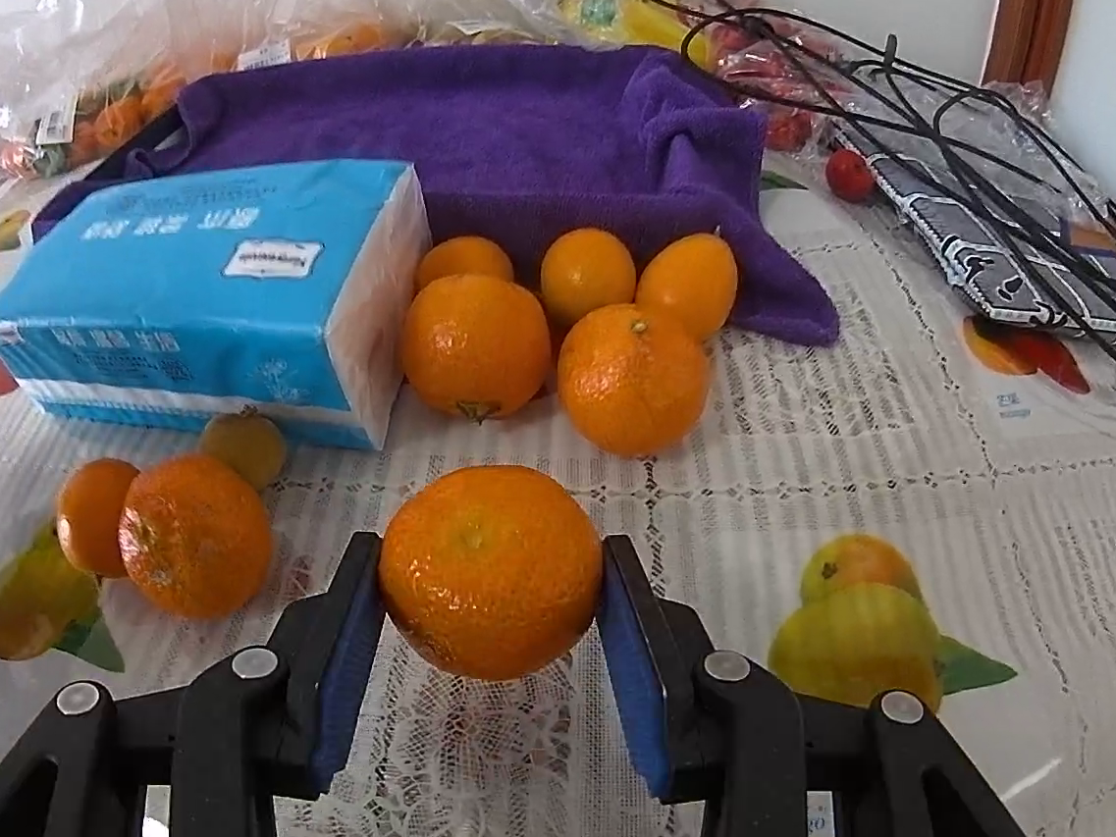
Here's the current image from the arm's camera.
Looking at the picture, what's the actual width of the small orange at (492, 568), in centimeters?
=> About 3.9cm.
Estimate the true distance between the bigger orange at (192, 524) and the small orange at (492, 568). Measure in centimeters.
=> About 7.8cm apart.
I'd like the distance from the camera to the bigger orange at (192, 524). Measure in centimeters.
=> 13.0cm.
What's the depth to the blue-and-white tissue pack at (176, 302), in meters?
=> Somewhere near 0.148m.
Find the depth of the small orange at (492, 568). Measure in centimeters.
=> I'd say 9.7cm.
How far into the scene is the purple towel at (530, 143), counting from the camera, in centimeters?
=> The camera is 30.4cm from the purple towel at (530, 143).
